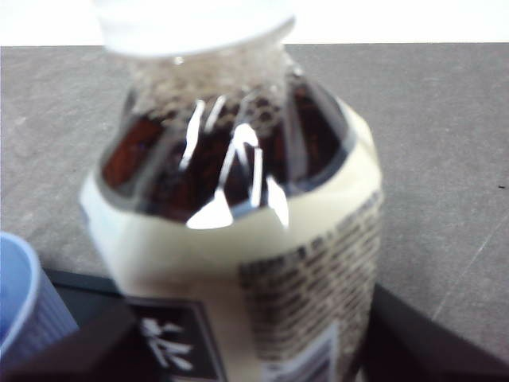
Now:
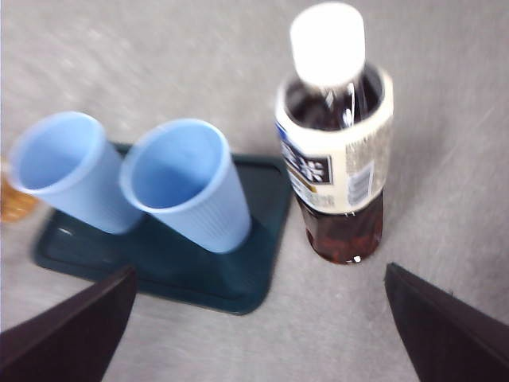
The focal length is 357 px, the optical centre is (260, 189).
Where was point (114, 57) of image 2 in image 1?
out of view
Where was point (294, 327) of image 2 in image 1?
out of view
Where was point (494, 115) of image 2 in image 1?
[492, 245]
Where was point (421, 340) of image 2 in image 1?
on the gripper
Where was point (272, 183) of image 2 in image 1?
hidden
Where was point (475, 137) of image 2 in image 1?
[474, 275]
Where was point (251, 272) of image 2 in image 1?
out of view
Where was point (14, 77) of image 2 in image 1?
out of view
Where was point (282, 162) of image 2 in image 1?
hidden
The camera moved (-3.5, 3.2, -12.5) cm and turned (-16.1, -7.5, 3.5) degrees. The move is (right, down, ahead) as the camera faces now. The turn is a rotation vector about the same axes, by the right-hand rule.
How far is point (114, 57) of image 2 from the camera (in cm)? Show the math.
Match in image 1: out of view, so can't triangulate
Depth by eye ≈ 54.5 cm
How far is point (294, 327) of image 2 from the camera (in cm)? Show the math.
Match in image 1: out of view, so can't triangulate
Depth by eye ≈ 29.6 cm
